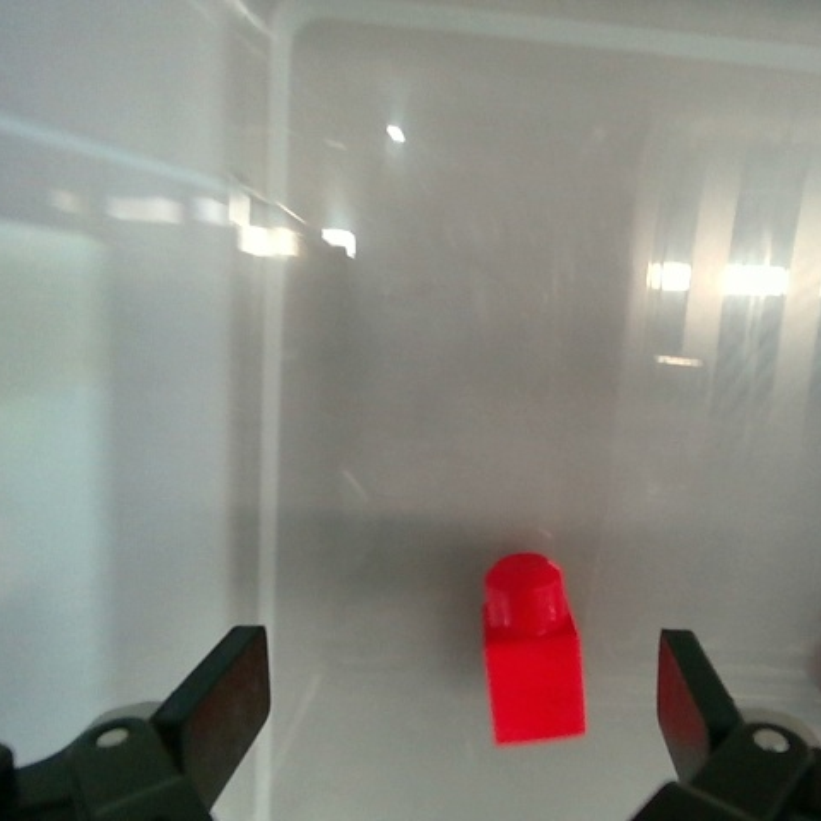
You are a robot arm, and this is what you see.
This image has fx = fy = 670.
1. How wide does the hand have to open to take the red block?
0.030 m
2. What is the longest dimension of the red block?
0.060 m
